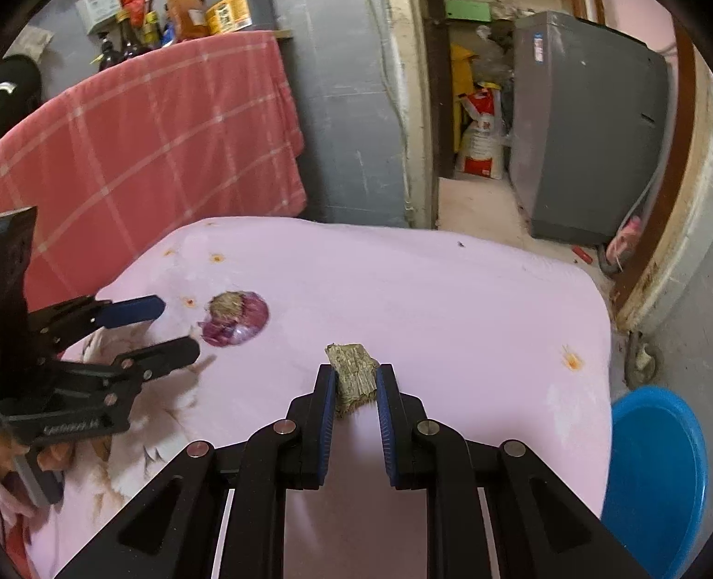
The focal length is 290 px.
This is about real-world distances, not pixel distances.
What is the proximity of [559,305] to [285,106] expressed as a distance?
54.9 cm

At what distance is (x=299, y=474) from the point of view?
0.060 meters

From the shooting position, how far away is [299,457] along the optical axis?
0.217ft

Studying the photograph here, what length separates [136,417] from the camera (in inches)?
4.72

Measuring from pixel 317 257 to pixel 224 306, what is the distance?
0.076 m

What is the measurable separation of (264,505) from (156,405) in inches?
5.14

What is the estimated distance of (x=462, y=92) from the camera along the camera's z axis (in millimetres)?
1070

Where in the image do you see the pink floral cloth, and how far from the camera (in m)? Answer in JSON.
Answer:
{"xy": [447, 314], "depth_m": 0.150}

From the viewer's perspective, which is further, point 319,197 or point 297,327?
point 319,197

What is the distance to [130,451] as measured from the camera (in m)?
0.104

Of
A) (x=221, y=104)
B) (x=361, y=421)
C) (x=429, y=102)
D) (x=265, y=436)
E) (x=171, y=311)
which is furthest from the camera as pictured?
(x=429, y=102)

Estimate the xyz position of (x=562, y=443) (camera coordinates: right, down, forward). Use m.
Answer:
(0.092, 0.067, 0.088)

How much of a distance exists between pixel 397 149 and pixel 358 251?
44.9cm

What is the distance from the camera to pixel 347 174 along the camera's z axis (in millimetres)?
636

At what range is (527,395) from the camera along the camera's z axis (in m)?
0.108

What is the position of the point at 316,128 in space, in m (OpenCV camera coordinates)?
(-0.087, -0.363, 0.565)

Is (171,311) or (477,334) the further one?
(171,311)

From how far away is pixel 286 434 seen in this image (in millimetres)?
71

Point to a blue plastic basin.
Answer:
(655,457)
